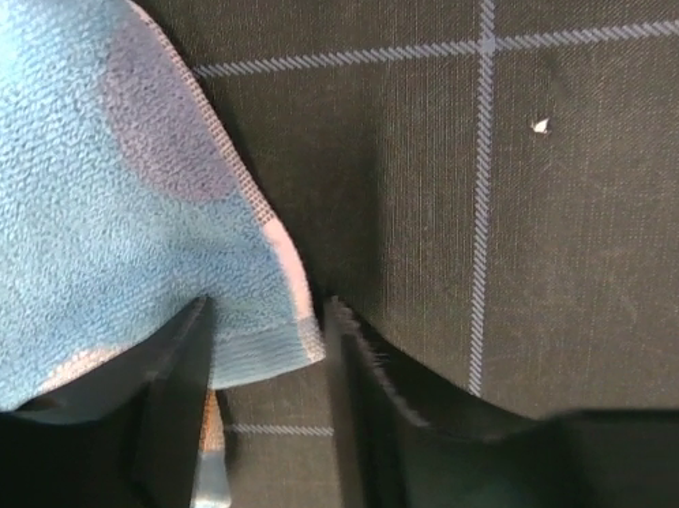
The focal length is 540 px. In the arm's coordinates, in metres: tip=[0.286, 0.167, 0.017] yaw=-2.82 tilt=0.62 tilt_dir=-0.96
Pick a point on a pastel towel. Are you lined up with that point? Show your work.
Pastel towel: pixel (47, 188)
Where the gripper would land, going straight down: (267, 317)
Error right in the image ~ -0.048 m
Error up in the image ~ 0.039 m
Image right, in the arm's axes = (cos(yaw), sin(yaw)) = (cos(-2.82), sin(-2.82)) = (-0.949, -0.316)
Image up, in the arm's axes = (-sin(yaw), cos(yaw)) = (0.316, -0.949)
Move = error right * image right + error up * image up = -0.048 * (-0.949, -0.316) + 0.039 * (0.316, -0.949) = (0.058, -0.022) m
New position = tip + move = (0.286, 0.167) + (0.058, -0.022) = (0.344, 0.145) m
Length of the move = sqrt(0.058**2 + (-0.022)**2) = 0.062 m
Lined up (within 0.02 m)? 0.062 >= 0.02, so no
